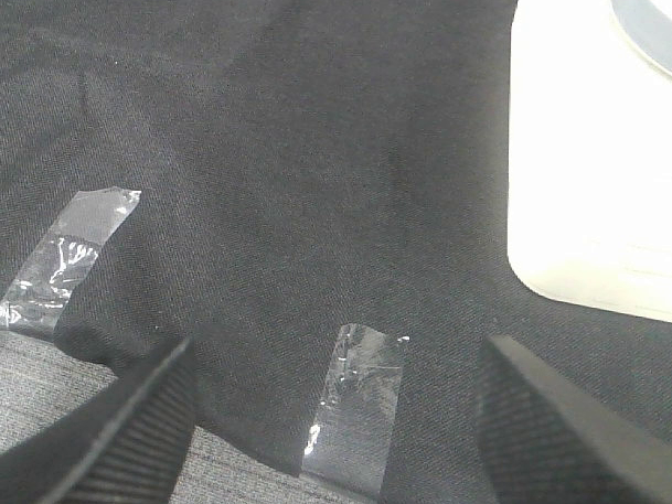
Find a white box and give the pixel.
(601, 152)
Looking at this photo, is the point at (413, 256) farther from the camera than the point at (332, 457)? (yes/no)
Yes.
